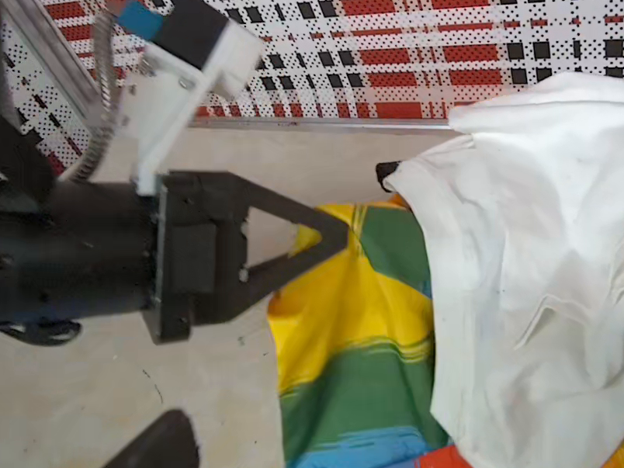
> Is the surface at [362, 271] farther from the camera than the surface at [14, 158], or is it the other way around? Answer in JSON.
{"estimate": "surface at [362, 271]"}
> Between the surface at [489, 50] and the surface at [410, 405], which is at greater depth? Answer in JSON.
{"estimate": "surface at [489, 50]"}
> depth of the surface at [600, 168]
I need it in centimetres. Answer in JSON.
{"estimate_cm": 29.9}
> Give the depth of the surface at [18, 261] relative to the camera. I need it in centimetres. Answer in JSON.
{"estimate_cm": 23.5}
